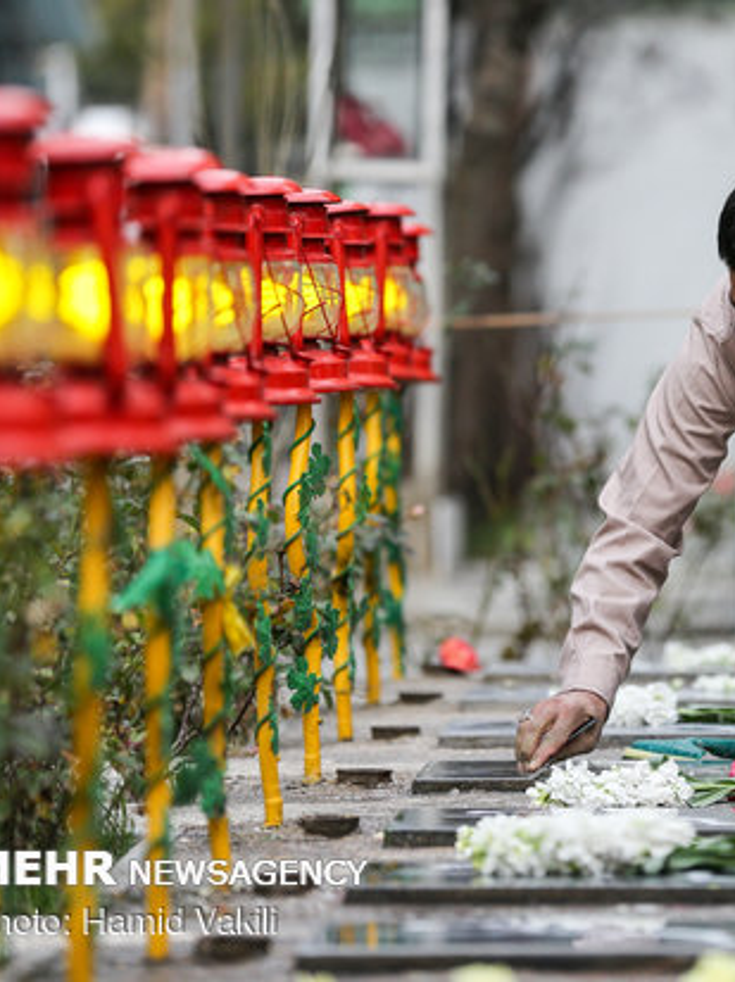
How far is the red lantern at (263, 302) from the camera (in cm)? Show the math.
Edges: (249, 177), (269, 404)
Actual span ≈ 36.4 cm
Apparent span = √((269 − 249)² + (404 − 177)²) = 228 px
Focal length ≈ 4260 px
Distance = focal length × actual span / apparent span = 4260 × 36.4 / 228 = 680.1 cm
